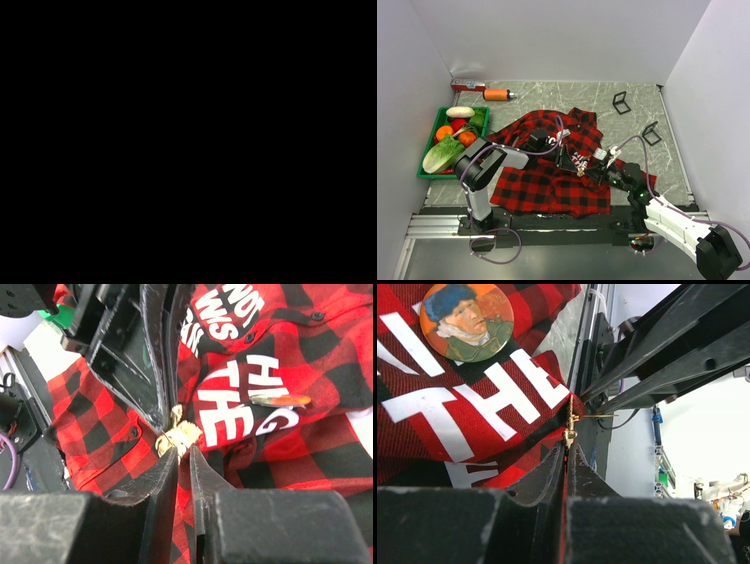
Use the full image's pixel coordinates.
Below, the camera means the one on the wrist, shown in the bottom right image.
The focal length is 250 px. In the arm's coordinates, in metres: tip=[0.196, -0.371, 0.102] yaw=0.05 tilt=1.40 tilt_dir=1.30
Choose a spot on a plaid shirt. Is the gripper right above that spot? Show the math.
Plaid shirt: at (411, 436)
Spot straight below the gripper: (467, 458)
Gap right in the picture ≈ -0.071 m
Gap up in the picture ≈ -0.005 m (measured parallel to the ground, though from here the point appears above the landing spot)
Picture right, in the arm's axes = (cos(yaw), sin(yaw)) = (cos(0.05), sin(0.05)) = (0.999, 0.050)
Picture up, in the arm's axes = (-sin(yaw), cos(yaw)) = (-0.050, 0.999)
Move = gap right · picture right + gap up · picture up = -0.071 · (0.999, 0.050) + (-0.005) · (-0.050, 0.999) = (-0.071, -0.009) m
New position = tip + move = (0.196, -0.371) + (-0.071, -0.009) = (0.125, -0.380) m
Distance to move = √((-0.071)² + (-0.009)²) = 0.072 m
Lined up (within 0.02 m)? 0.072 ≥ 0.02, so no
